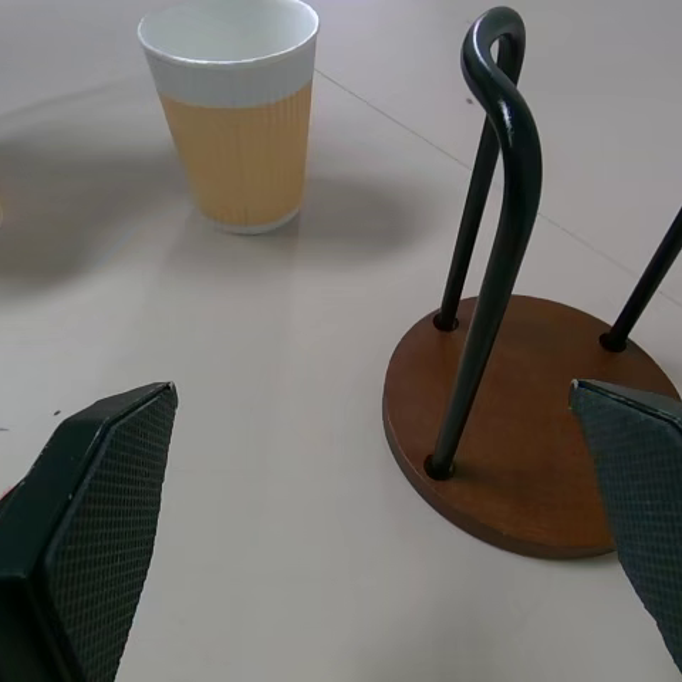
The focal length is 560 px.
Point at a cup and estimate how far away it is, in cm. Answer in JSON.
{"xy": [230, 63], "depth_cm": 21.0}
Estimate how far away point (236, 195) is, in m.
0.255
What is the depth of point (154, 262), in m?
0.263
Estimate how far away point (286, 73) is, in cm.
22.1
